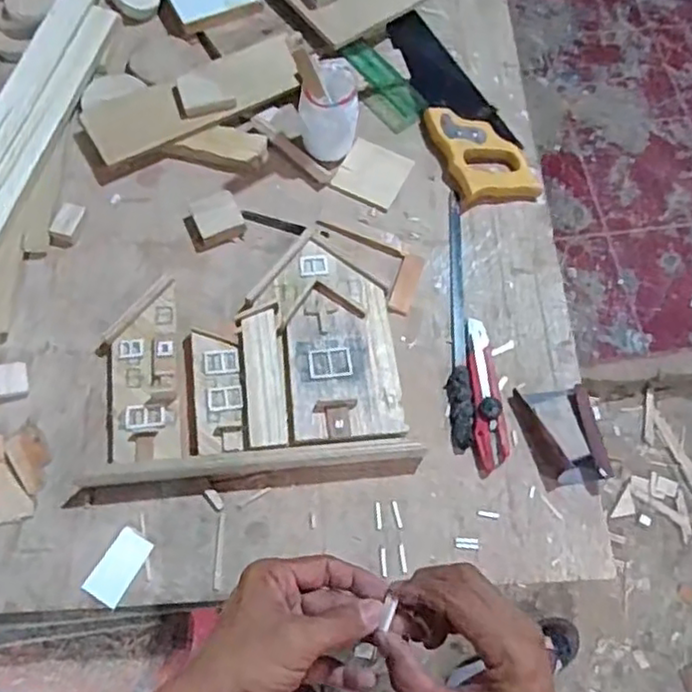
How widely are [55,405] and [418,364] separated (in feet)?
1.24

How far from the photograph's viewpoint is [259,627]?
366 millimetres

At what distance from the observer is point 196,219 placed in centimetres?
74.6

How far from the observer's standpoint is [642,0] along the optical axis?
1.85 metres

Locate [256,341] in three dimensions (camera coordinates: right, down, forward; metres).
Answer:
(-0.092, -0.005, 0.674)

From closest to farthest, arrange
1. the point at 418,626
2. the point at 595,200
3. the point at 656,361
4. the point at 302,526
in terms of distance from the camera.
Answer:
the point at 418,626 → the point at 302,526 → the point at 656,361 → the point at 595,200

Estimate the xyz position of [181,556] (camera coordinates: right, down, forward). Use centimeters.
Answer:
(-15.6, 20.0, 62.2)

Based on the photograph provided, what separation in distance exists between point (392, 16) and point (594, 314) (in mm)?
832

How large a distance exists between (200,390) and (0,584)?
25.1 cm

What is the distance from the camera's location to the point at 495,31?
0.93 metres

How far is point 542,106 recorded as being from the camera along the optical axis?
1659mm

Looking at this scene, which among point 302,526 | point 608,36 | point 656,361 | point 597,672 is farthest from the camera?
point 608,36

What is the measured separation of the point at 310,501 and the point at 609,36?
168.1 cm

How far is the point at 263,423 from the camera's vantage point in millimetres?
638

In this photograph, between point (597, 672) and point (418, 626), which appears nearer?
point (418, 626)

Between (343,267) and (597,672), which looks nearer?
(343,267)

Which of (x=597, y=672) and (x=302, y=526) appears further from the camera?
(x=597, y=672)

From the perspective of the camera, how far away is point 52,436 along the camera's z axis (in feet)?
2.15

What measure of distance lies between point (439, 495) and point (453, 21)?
656 millimetres

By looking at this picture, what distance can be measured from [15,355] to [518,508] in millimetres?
537

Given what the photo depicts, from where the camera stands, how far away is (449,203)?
797mm

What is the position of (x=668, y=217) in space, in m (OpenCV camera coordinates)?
(0.760, -0.303, 1.546)

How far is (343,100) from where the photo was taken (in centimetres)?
73.1
